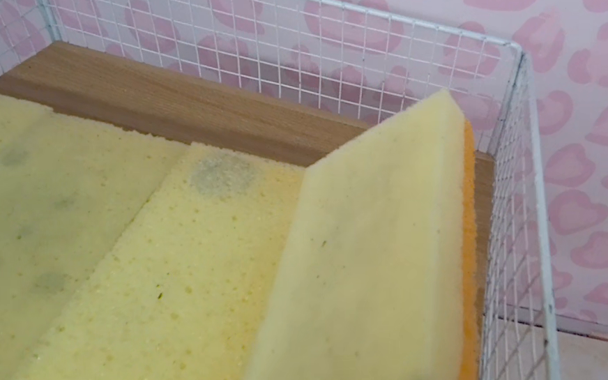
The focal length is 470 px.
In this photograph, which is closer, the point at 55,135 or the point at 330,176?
the point at 330,176

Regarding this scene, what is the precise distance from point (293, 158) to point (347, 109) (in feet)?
0.95

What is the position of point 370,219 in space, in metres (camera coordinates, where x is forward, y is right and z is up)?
(0.143, 0.021, -0.008)

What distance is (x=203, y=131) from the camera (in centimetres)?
28.3

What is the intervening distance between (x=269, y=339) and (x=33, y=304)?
0.09 metres

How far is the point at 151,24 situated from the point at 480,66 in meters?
0.36

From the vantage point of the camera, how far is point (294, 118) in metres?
0.29

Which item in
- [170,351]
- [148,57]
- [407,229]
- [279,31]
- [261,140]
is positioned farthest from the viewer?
[148,57]

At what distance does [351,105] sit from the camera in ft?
1.77

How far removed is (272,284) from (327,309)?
0.05 m

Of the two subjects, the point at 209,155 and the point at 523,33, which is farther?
the point at 523,33

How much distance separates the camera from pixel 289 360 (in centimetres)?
13.9

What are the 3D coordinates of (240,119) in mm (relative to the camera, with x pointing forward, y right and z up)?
(290, -34, 40)

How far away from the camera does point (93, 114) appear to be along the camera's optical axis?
0.958 feet

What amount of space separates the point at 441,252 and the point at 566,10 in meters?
0.39

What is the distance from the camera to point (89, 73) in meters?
0.32

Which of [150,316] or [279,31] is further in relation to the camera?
[279,31]

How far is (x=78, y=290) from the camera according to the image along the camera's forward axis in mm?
193

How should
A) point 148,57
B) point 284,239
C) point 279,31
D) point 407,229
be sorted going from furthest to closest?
point 148,57
point 279,31
point 284,239
point 407,229

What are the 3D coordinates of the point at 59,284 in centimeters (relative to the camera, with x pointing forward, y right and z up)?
(19.6, -8.3, -3.0)

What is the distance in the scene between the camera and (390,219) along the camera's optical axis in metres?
0.14

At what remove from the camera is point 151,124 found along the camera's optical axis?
28.7 centimetres

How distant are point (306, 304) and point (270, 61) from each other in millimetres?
422
